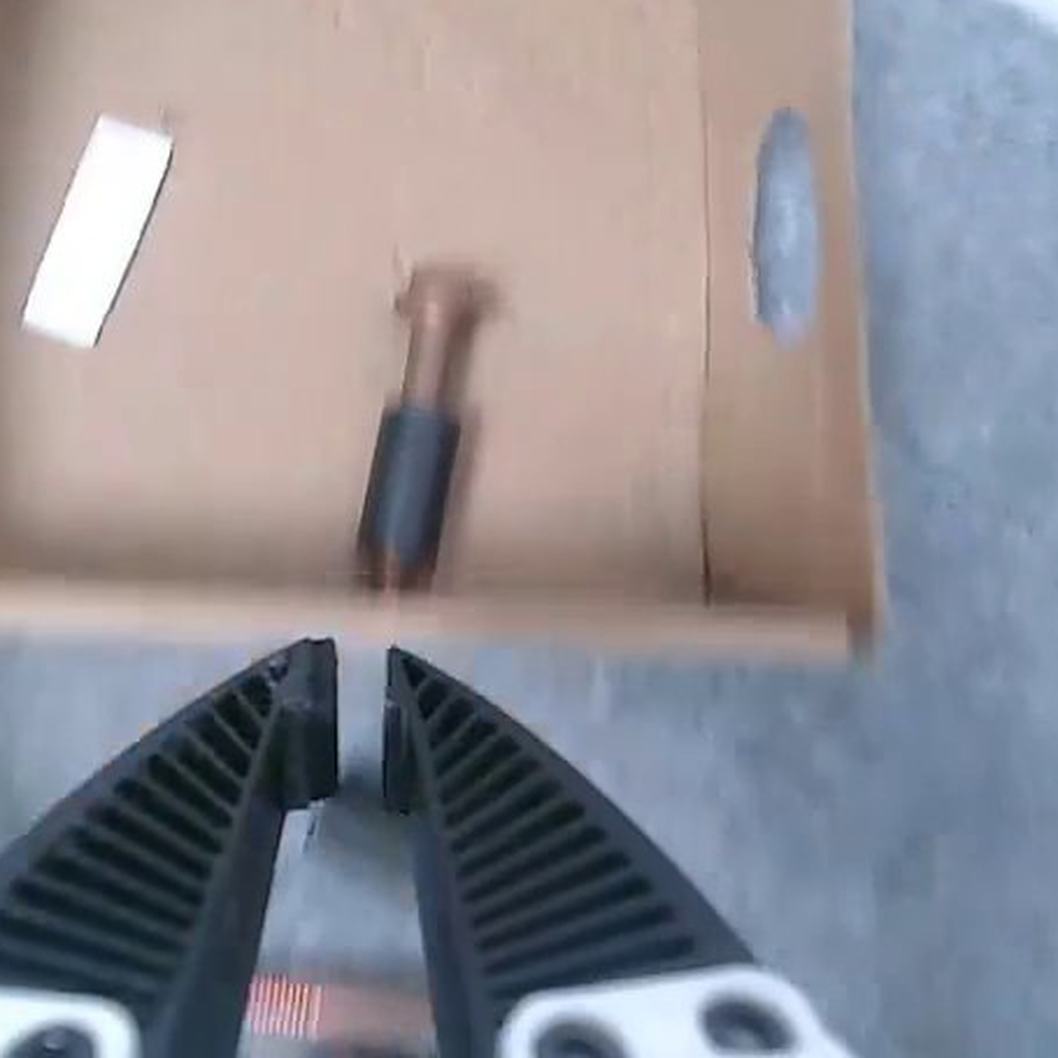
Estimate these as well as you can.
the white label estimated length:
54 millimeters
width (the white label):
19 millimeters
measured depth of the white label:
241 millimeters
